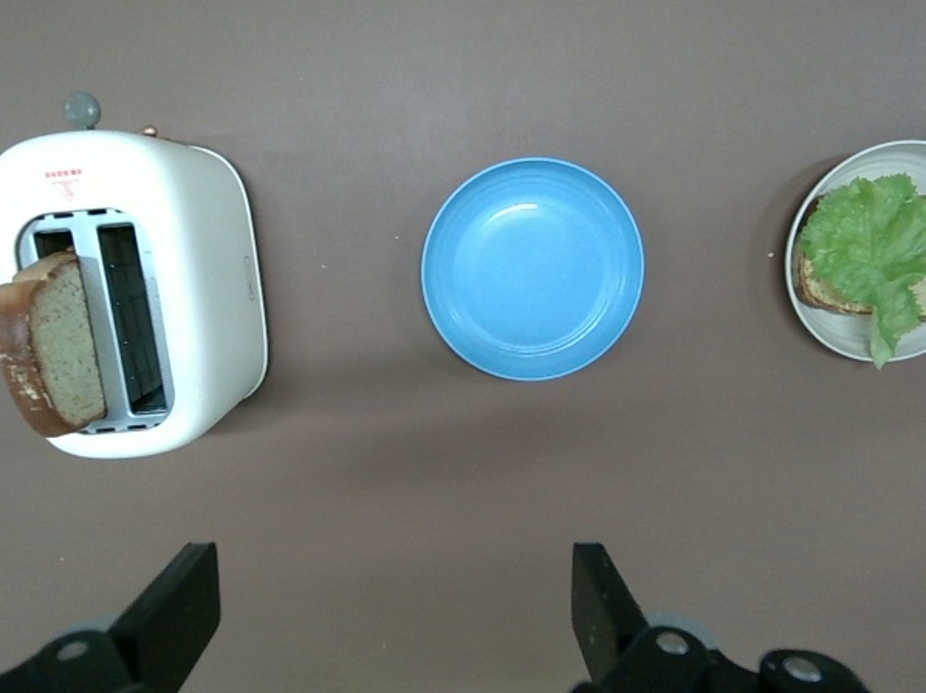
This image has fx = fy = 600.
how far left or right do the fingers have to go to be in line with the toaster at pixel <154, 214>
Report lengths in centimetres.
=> 17.2 cm left to line up with the toaster at pixel <154, 214>.
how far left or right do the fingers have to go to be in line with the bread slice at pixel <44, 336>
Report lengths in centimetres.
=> 21.7 cm left to line up with the bread slice at pixel <44, 336>.
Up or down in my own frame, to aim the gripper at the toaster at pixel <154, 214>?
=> In gripper coordinates, pointing straight at the toaster at pixel <154, 214> requires the gripper to move up.
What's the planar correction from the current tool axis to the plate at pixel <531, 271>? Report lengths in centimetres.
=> Aligning the claw with the plate at pixel <531, 271> in the end effector's frame takes 9.8 cm right and 8.0 cm up.
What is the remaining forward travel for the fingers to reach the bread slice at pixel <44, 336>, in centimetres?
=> About 18.5 cm.
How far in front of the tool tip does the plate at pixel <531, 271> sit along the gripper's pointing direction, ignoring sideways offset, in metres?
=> Something like 0.395 m.
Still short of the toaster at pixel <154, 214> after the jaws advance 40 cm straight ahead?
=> No
